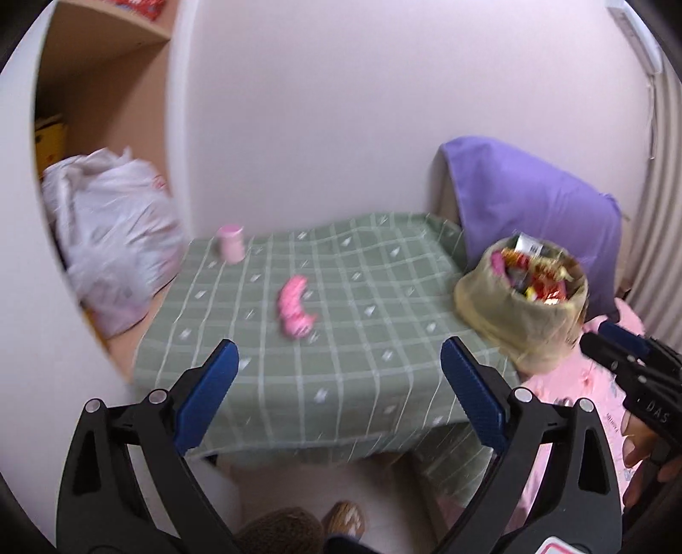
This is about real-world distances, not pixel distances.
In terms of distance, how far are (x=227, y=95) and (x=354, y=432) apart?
64.4cm

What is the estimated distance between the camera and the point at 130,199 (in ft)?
0.980

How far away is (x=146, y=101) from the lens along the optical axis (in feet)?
1.041

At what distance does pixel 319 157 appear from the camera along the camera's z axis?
20.35 inches

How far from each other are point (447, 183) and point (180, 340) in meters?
0.641

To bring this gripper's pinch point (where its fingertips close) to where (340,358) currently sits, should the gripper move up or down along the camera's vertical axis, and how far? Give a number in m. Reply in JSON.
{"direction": "down", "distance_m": 0.080}

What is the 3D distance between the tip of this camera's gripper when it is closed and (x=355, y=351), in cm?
24.1

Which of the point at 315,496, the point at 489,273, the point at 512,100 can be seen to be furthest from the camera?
the point at 315,496

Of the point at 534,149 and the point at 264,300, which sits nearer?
the point at 264,300

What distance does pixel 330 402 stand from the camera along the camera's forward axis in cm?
30.2

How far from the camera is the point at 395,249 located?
54.7cm

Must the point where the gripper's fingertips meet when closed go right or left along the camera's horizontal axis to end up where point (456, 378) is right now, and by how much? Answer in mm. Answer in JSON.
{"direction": "right", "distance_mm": 48}

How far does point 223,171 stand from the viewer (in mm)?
494

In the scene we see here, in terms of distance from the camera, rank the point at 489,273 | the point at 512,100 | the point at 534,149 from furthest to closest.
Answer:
the point at 534,149 → the point at 512,100 → the point at 489,273

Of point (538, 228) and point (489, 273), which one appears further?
point (538, 228)

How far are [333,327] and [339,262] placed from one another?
185 mm

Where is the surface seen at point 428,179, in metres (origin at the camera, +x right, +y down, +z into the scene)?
(0.218, -0.228, 0.581)

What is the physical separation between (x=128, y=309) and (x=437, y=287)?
0.547 meters

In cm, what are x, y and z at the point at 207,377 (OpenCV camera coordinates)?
(-4.7, 3.7, 8.0)

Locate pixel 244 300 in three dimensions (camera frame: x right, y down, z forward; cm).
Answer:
(-15.6, 4.3, 41.8)

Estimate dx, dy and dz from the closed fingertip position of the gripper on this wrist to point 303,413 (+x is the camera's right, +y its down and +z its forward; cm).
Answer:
(-4.5, 14.3, 17.0)

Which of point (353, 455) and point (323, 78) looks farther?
point (353, 455)

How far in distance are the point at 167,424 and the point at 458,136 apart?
0.694 meters

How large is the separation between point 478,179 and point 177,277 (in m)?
0.680

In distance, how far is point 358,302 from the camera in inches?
17.80

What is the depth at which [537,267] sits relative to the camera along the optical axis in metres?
0.363

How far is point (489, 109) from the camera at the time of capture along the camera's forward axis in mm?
489
